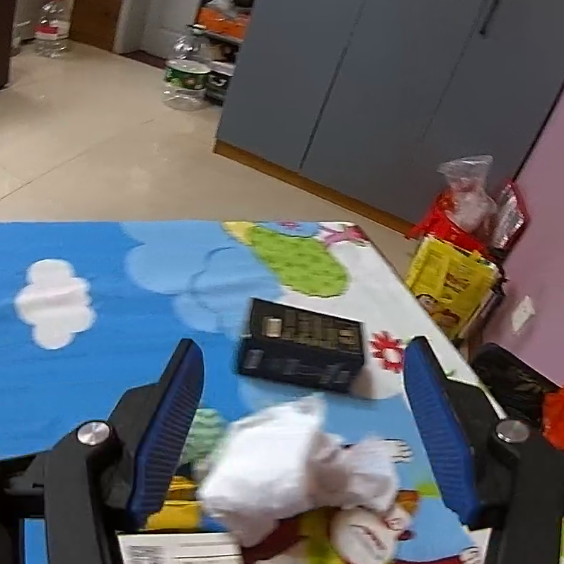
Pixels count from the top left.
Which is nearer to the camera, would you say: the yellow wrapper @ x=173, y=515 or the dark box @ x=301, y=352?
The yellow wrapper.
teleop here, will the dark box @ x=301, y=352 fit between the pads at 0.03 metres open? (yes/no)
No.
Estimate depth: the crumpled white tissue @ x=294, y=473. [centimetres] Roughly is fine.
17 centimetres.
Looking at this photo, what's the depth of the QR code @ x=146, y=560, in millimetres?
155 millimetres.
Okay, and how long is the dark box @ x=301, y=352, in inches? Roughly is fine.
3 inches.
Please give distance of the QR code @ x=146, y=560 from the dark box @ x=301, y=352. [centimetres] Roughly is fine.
16 centimetres.
